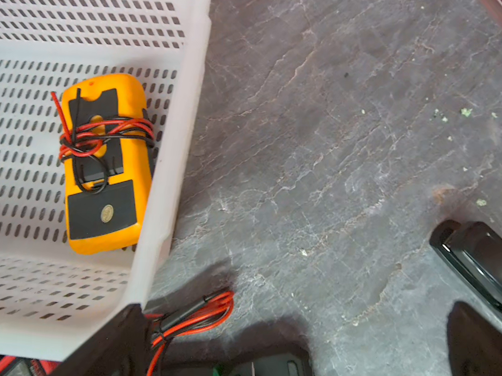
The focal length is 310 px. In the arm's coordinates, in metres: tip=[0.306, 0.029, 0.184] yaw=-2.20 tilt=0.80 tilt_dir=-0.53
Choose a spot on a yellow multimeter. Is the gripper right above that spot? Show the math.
Yellow multimeter: at (105, 163)
Going straight down, the gripper lands at: (313, 285)
Offset right in the image ~ -0.165 m
Offset up in the image ~ 0.085 m
Image right, in the arm's axes = (cos(yaw), sin(yaw)) = (cos(-2.20), sin(-2.20)) = (-0.589, -0.808)
Image up, in the arm's axes = (-sin(yaw), cos(yaw)) = (0.808, -0.589)
Move = offset right * image right + offset up * image up = -0.165 * (-0.589, -0.808) + 0.085 * (0.808, -0.589) = (0.166, 0.083) m
New position = tip + move = (0.306, 0.029) + (0.166, 0.083) = (0.472, 0.112) m
Distance to move = sqrt(0.166**2 + 0.083**2) = 0.186 m
Lined up (within 0.02 m)? 0.186 >= 0.02, so no
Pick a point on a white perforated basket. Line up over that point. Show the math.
White perforated basket: at (199, 19)
Going straight down, the gripper lands at: (313, 285)
Offset right in the image ~ -0.072 m
Offset up in the image ~ 0.164 m
Image right, in the arm's axes = (cos(yaw), sin(yaw)) = (cos(-2.20), sin(-2.20)) = (-0.589, -0.808)
Image up, in the arm's axes = (-sin(yaw), cos(yaw)) = (0.808, -0.589)
Move = offset right * image right + offset up * image up = -0.072 * (-0.589, -0.808) + 0.164 * (0.808, -0.589) = (0.175, -0.038) m
New position = tip + move = (0.306, 0.029) + (0.175, -0.038) = (0.481, -0.009) m
Distance to move = sqrt(0.175**2 + (-0.038)**2) = 0.179 m
Lined up to begin with (within 0.02 m)? 0.179 >= 0.02, so no
